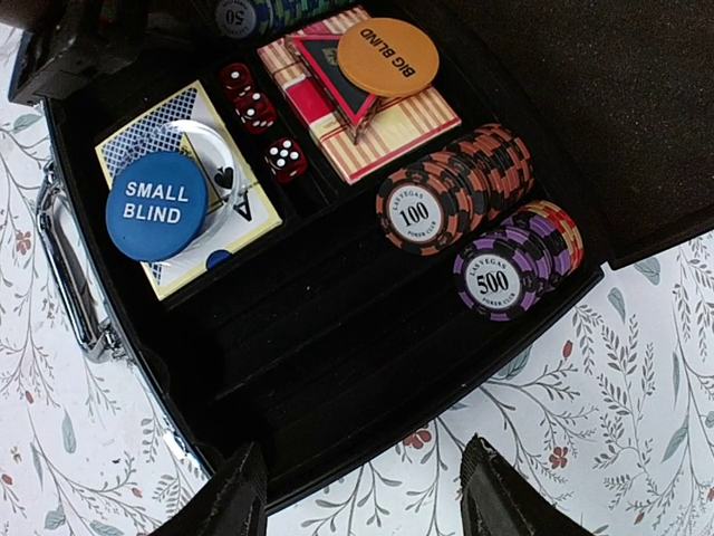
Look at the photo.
<question>How far is the spot at pixel (86, 380) to the orange BIG BLIND disc located at (388, 56)?</question>
<answer>225 mm.</answer>
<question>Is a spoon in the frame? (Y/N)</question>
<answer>N.</answer>
<question>How far is the spot at pixel (468, 120) away from the spot at pixel (254, 302)?</question>
<answer>133 mm.</answer>
<question>Point to a blue SMALL BLIND disc, then give the depth in mm.</question>
<answer>(156, 206), 140 mm</answer>
